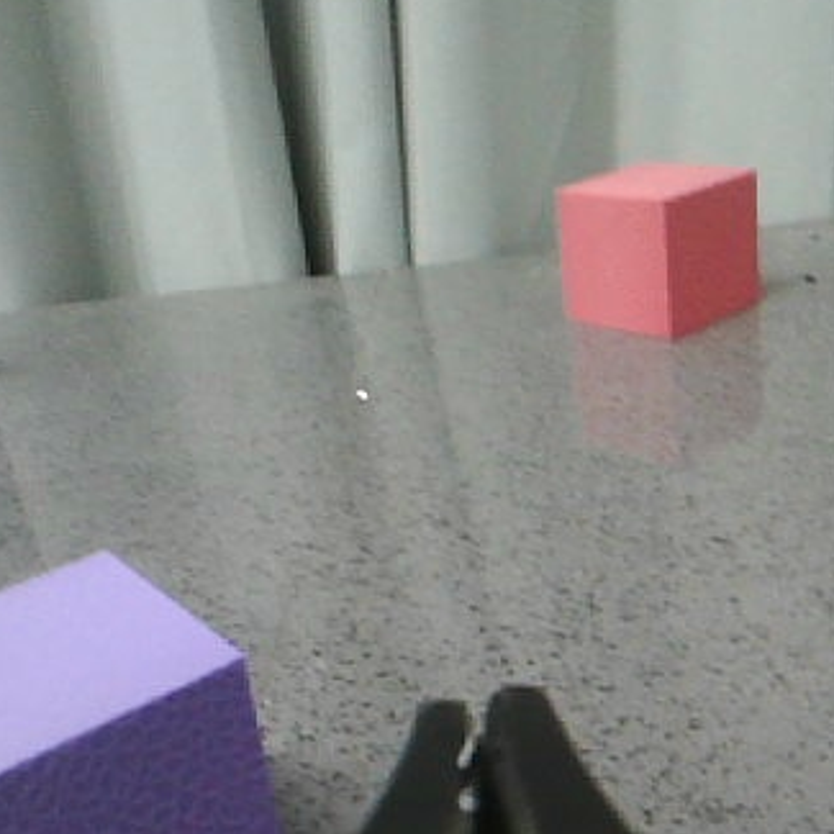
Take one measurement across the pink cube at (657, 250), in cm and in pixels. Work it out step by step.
Physical size ≈ 8.2 cm
Edge pixels: (563, 255), (755, 246)
Apparent size = √((755 - 563)² + (255 - 246)²) = 192 px
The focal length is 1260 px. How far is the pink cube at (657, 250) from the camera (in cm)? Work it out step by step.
Depth = focal length × physical size / apparent size = 1260 × 8.2 / 192 = 53.8 cm
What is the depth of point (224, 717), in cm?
21.2
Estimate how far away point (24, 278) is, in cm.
70.7
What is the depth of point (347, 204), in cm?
68.4
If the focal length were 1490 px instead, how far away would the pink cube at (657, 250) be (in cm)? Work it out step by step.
Depth = focal length × physical size / apparent size = 1490 × 8.2 / 192 = 63.6 cm
